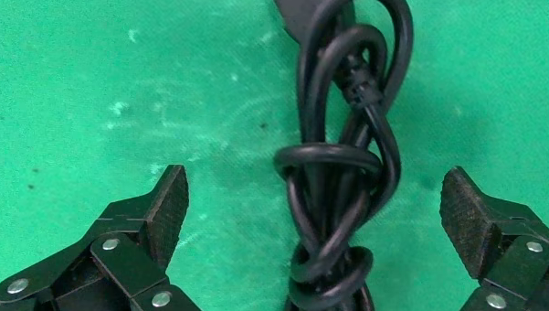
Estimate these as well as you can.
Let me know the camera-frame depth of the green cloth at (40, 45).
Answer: 0.170 m
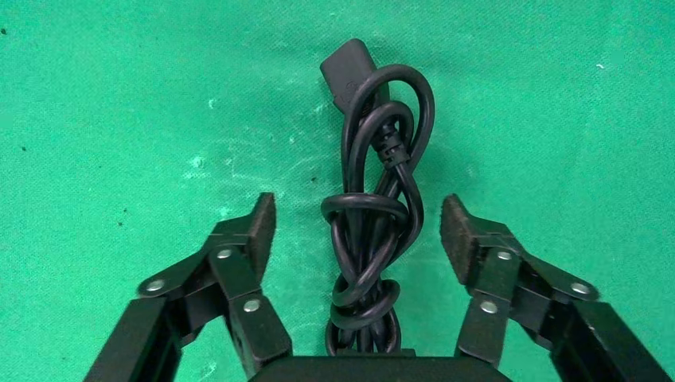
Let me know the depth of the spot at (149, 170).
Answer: 0.184 m
